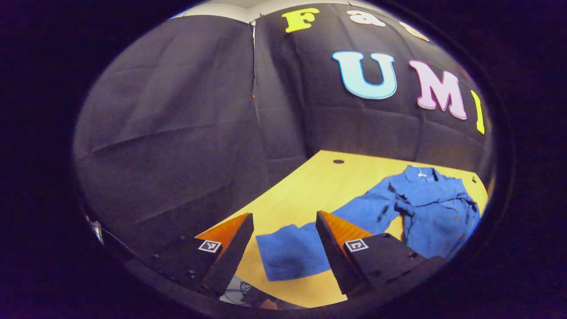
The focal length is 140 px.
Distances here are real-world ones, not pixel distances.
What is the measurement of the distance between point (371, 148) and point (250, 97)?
2.321 feet

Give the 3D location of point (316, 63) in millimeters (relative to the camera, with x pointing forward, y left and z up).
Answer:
(556, -174, 594)

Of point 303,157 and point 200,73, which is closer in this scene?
point 200,73

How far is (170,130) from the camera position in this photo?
42.3cm

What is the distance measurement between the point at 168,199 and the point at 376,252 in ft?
2.220

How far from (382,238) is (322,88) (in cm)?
75.3

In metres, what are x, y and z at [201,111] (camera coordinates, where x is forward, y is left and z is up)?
(0.514, 0.363, 0.257)

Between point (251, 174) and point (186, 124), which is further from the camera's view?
point (251, 174)

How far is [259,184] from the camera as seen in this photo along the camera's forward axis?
0.819m

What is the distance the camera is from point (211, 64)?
465mm

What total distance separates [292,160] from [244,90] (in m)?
0.548

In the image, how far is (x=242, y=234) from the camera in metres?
0.109

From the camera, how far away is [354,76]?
1.618 ft

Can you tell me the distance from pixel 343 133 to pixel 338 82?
1.007 ft

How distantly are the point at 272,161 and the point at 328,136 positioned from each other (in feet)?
1.219

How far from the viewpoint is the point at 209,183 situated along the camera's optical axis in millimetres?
589

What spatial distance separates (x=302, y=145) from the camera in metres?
0.842

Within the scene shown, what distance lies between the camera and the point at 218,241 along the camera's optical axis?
0.267 ft

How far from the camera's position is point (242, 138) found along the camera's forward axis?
698 mm

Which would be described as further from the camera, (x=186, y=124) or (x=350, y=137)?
(x=350, y=137)

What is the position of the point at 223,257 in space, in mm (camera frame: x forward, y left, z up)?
(65, 38, -68)
